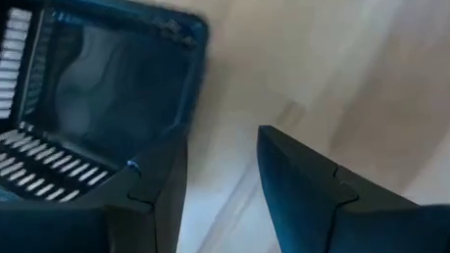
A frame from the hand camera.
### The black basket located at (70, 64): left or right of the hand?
left

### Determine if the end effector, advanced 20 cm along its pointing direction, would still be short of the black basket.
nope

